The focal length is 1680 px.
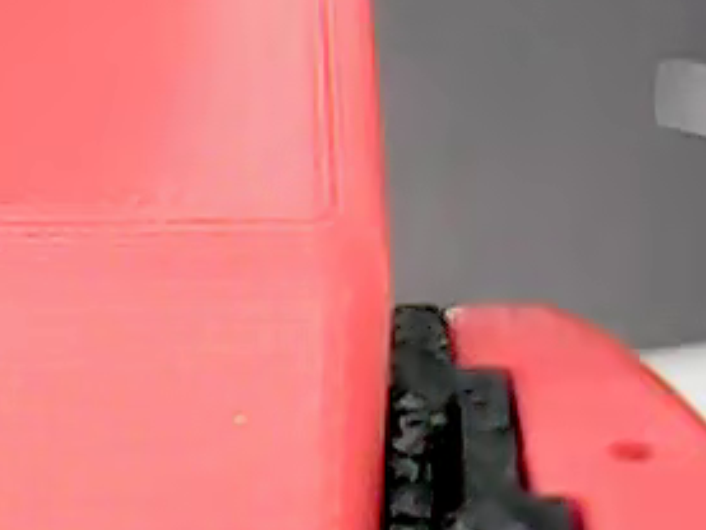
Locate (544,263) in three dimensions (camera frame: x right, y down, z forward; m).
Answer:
(0.010, 0.000, 0.090)

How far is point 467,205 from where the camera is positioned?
8.8 centimetres

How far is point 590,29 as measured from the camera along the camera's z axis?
84 mm

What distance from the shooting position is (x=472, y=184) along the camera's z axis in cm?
8.8

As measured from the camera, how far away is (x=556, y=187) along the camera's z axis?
0.088m

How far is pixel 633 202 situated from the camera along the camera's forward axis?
8.9cm

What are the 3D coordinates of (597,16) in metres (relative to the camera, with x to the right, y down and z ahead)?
(0.012, -0.012, 0.084)

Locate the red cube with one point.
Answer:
(36, 378)

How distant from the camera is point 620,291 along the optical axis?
0.091 metres

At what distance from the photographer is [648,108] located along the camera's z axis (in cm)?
8.6

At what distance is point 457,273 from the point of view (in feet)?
0.295
